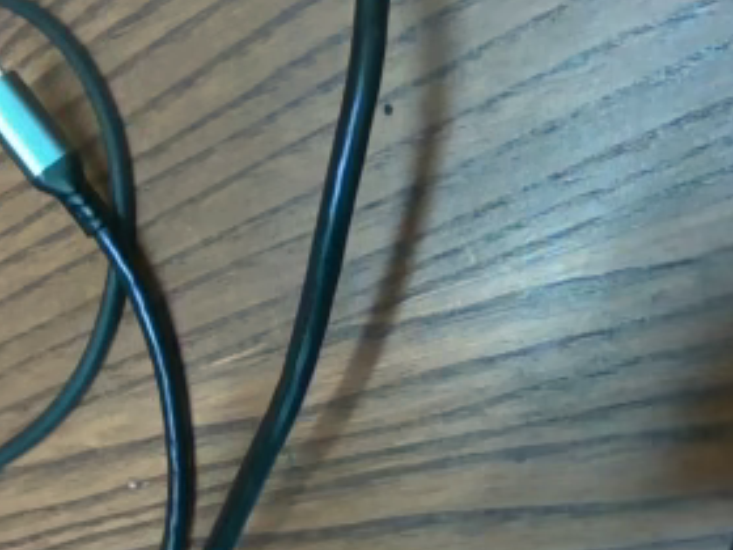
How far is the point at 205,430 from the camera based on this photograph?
0.553 ft

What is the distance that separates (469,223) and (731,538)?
0.064 meters

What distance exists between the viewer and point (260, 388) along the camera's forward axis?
0.539 ft

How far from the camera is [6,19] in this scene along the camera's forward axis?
18.7 centimetres

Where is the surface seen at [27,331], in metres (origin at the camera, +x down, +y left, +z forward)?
(0.013, 0.076, 0.184)

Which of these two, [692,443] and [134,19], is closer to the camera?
[692,443]

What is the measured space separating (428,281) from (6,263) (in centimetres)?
9.8

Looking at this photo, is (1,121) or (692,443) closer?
(692,443)

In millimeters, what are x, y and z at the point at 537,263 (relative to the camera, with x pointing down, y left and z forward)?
(-2, -29, 146)

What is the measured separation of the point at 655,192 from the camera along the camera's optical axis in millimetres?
139

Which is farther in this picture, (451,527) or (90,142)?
(90,142)

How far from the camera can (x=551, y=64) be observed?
145 millimetres

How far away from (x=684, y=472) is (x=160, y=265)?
104mm

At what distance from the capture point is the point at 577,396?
144mm

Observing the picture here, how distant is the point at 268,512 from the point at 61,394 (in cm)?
5.1

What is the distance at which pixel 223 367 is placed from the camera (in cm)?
16.7

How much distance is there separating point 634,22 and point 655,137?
0.019 metres

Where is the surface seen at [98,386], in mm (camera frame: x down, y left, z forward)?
(24, 57, 178)

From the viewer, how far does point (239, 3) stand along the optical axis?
0.544ft

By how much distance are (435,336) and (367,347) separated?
0.043 feet

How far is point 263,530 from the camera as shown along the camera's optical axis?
0.539ft
